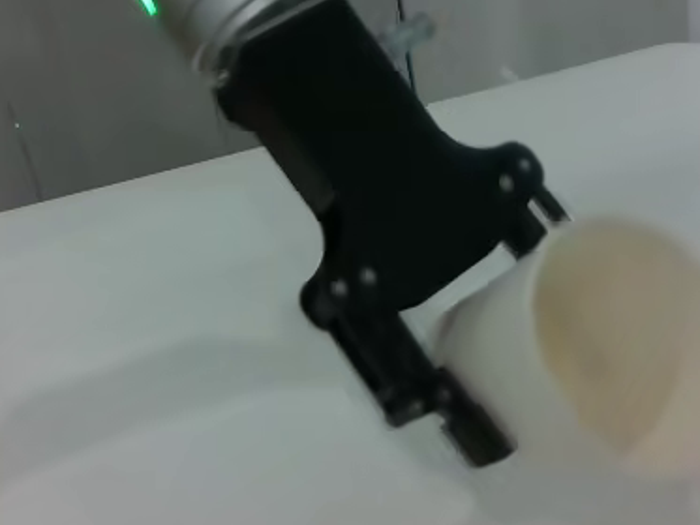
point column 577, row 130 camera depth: 74.3 centimetres
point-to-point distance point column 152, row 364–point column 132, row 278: 9.8 centimetres
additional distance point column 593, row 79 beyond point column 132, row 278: 16.2 centimetres
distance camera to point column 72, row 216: 74.2 centimetres
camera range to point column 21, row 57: 165.4 centimetres
